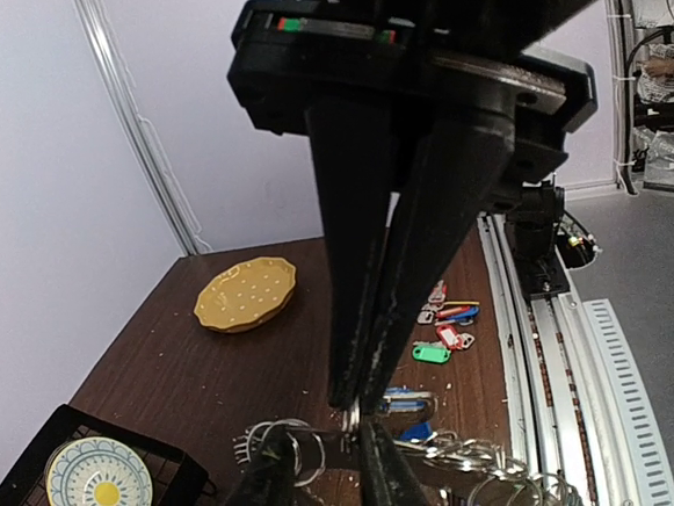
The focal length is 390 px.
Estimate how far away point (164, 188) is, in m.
0.898
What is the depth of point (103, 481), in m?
0.352
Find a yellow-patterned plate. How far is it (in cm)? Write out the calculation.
Pixel: (248, 294)
Opposite edges: (200, 318), (294, 271)
Apparent span = √((294 - 200)² + (318 - 271)²) = 105 px
True span ≈ 18.9 cm
Distance = focal length × true span / apparent span = 390 × 18.9 / 105 = 70.2 cm
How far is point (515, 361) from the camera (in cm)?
40.9
